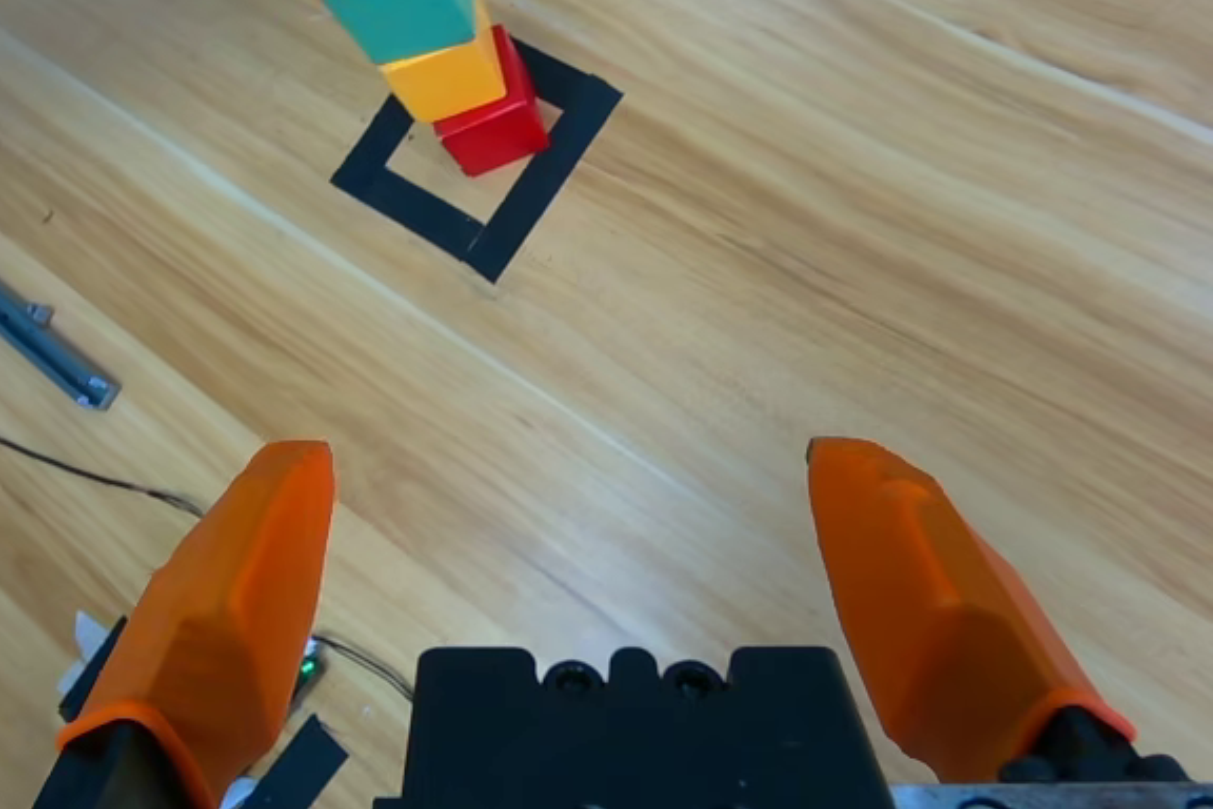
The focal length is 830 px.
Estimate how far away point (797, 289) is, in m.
0.334
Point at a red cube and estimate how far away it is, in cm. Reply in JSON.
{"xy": [489, 135], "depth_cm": 34.7}
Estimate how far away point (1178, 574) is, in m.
0.287
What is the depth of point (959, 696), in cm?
10.2
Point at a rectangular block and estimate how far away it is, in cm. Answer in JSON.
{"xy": [443, 83], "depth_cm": 31.3}
